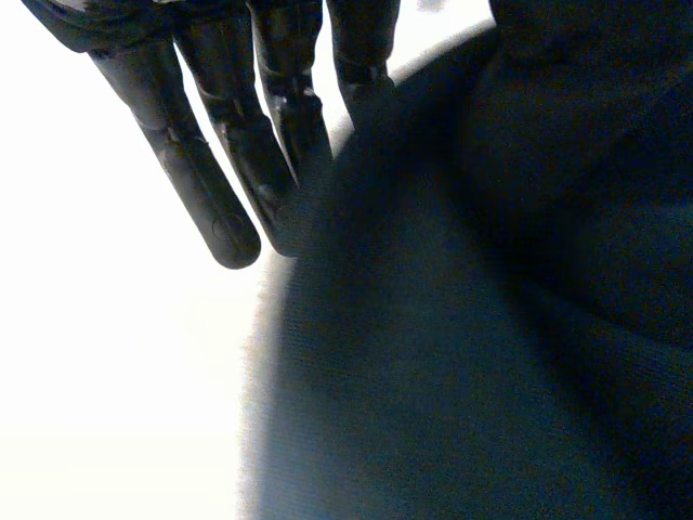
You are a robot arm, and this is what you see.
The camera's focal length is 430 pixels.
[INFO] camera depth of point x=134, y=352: 59.4cm
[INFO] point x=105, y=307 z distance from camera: 60.3cm
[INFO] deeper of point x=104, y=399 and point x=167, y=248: point x=167, y=248
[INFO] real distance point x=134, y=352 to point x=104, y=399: 6.9cm
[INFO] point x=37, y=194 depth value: 62.9cm
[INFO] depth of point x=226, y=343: 63.4cm
